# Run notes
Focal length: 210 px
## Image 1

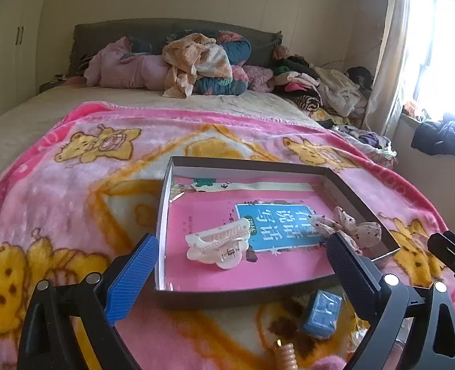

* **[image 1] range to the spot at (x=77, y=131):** 17 inches
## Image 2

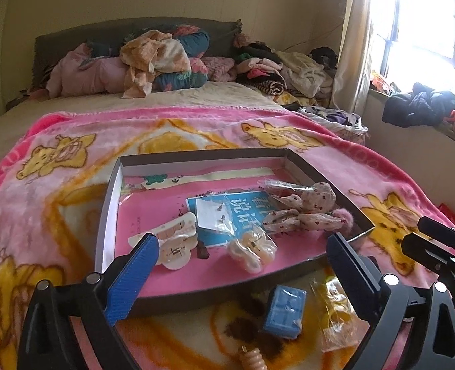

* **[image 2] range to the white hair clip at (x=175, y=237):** 7 inches
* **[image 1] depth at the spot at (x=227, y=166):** 14 inches
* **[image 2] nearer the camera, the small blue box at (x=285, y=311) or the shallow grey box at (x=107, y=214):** The small blue box
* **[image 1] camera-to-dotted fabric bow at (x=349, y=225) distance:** 10 inches
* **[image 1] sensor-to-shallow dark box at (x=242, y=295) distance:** 6 inches
